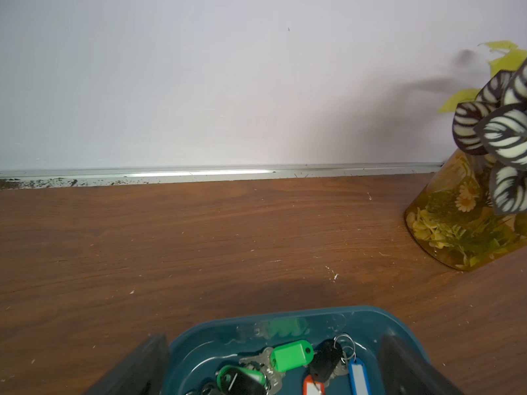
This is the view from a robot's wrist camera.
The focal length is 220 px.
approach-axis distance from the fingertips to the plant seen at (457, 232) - 227 mm
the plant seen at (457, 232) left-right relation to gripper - right
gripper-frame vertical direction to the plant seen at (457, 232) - down
